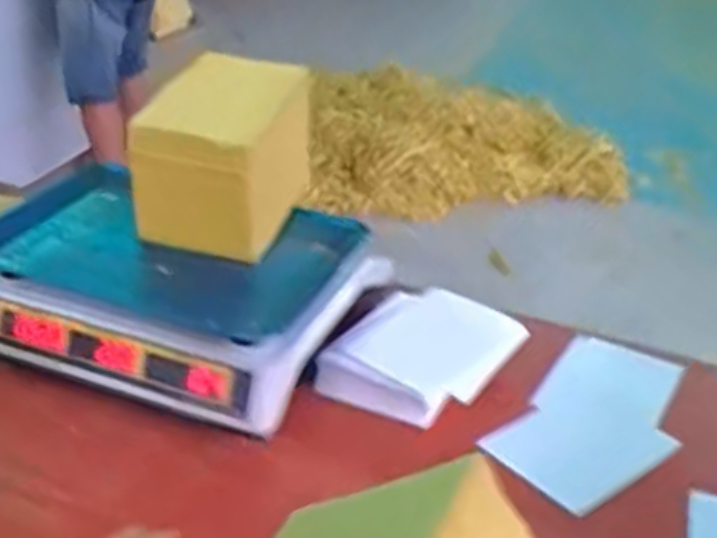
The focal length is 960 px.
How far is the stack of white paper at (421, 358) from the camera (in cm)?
91.3
